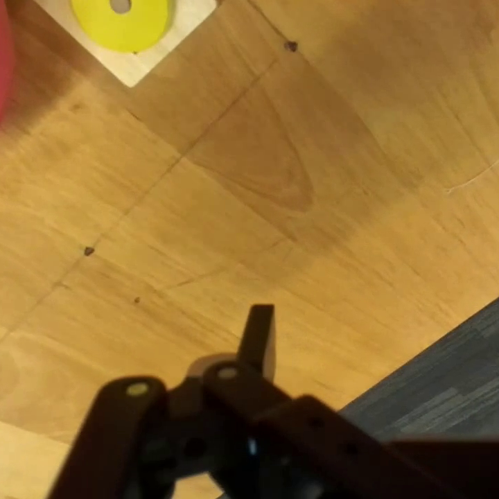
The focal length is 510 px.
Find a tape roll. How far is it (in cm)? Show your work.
Pixel: (127, 30)
Endpoints: (80, 25), (167, 25)
Apparent size = 167 - 80 = 87 px
True size ≈ 3.2 cm
Distance from the camera = focal length * true size / apparent size = 510 * 3.2 / 87 = 18.8 cm
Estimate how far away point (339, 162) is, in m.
0.28
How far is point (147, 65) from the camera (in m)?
0.22
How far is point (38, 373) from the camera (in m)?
0.33
